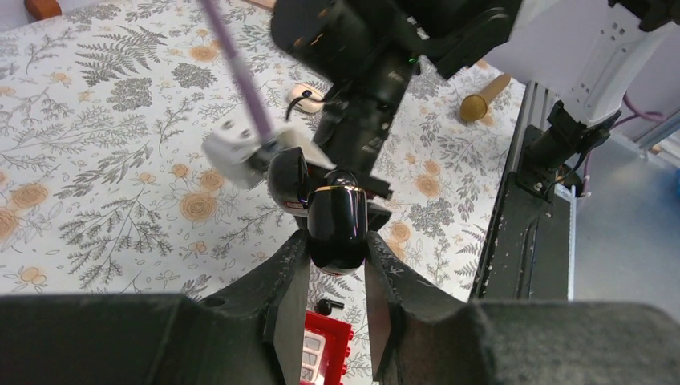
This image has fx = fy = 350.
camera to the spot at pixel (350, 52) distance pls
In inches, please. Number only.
8.9
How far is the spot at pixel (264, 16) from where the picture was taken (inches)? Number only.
26.0
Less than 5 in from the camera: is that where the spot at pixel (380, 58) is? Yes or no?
No
